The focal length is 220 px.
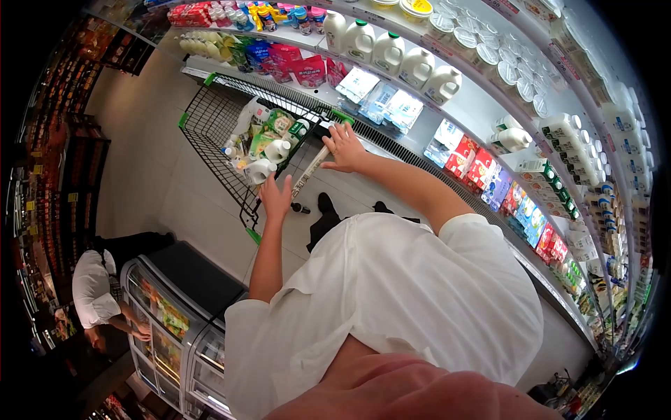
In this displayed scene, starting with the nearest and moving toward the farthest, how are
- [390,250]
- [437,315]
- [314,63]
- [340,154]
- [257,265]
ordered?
[437,315], [390,250], [257,265], [340,154], [314,63]

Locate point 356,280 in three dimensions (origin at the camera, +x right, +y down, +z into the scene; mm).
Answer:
(28, 86, 298)

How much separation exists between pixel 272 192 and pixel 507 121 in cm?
97.3

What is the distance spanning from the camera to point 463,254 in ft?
0.849

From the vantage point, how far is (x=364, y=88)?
0.845 m

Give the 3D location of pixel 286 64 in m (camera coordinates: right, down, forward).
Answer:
(-0.287, -0.879, 0.970)

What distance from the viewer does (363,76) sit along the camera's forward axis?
828 millimetres

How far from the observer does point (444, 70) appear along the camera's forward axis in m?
0.532

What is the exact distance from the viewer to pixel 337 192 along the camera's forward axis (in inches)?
65.58

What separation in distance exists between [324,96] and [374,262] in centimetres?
112.0

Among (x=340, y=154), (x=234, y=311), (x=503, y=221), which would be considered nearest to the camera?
(x=234, y=311)

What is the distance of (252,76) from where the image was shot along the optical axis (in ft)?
3.719

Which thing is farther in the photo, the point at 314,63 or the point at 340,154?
the point at 314,63

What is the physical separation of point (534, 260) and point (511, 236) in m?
0.331

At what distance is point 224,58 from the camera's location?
3.342ft

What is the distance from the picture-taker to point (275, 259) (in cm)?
57.8

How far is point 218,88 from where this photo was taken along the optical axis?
0.956m

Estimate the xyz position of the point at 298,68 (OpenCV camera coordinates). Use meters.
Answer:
(-0.208, -0.809, 0.939)

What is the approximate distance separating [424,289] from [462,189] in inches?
45.17

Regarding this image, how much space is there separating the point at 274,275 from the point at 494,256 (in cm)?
50.8

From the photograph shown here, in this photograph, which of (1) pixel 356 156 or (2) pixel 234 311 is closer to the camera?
(2) pixel 234 311

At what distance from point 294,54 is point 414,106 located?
75.1 centimetres
